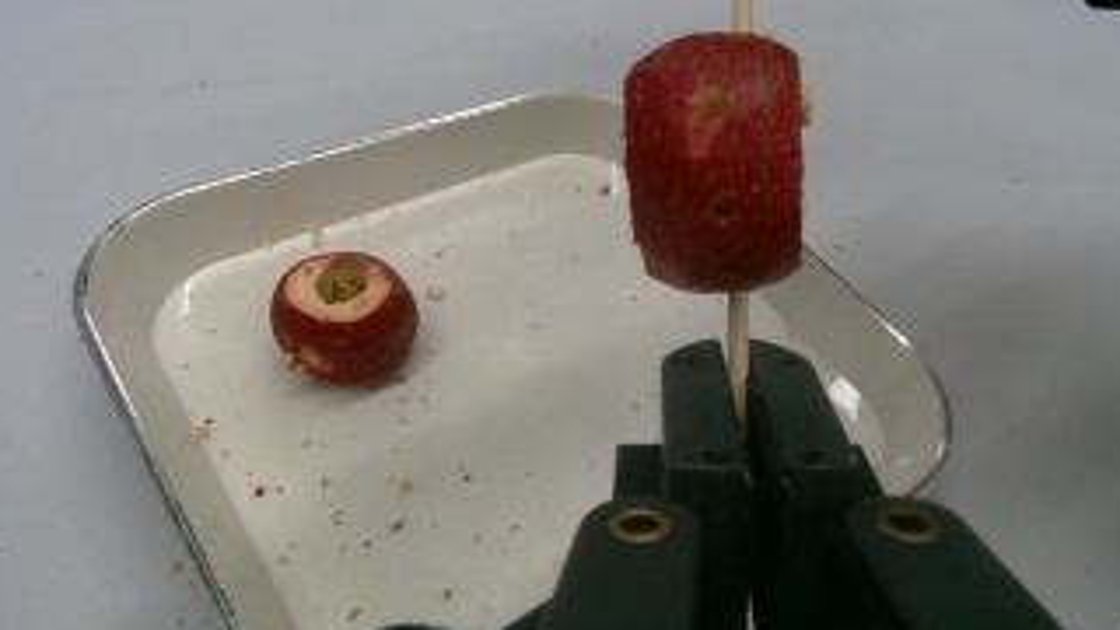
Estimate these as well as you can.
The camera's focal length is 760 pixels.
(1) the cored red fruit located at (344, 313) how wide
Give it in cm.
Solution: ~2.9 cm
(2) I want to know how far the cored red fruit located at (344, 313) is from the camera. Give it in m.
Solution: ~0.155 m
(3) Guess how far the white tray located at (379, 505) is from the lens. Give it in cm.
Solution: ~15.0 cm
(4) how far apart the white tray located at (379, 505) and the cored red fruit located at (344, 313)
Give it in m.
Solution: ~0.040 m
